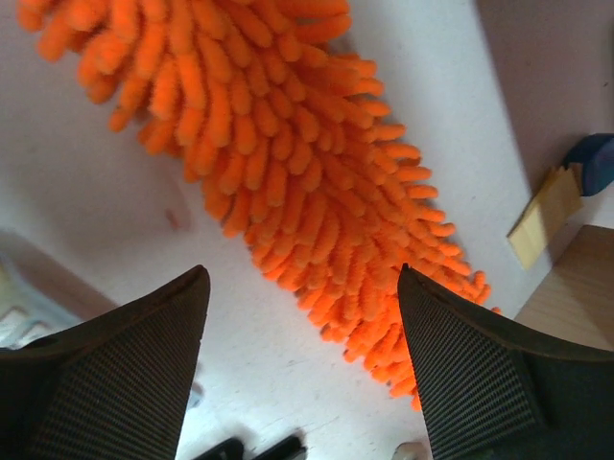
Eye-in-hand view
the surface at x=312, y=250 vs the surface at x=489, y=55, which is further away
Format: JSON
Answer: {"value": "surface at x=489, y=55"}
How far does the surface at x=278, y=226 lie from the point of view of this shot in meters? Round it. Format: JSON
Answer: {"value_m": 0.15}
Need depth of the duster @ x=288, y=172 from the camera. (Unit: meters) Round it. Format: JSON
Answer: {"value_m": 0.15}
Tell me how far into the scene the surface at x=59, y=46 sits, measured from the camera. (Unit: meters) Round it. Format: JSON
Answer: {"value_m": 0.12}
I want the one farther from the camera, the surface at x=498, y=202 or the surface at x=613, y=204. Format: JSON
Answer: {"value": "surface at x=613, y=204"}
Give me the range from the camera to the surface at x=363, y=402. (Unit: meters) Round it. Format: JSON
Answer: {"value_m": 0.25}
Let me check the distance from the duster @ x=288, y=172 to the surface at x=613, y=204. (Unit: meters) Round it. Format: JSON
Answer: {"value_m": 0.39}
